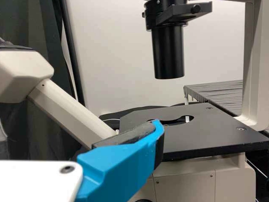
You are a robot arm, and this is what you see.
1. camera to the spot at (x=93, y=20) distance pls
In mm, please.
approx. 1031 mm
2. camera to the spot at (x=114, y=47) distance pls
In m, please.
approx. 1.059 m
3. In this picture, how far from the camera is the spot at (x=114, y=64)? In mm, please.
approx. 1079 mm
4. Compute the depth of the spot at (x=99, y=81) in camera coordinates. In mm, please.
approx. 1105 mm
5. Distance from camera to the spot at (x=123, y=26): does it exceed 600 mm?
yes
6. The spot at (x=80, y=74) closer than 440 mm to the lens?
no
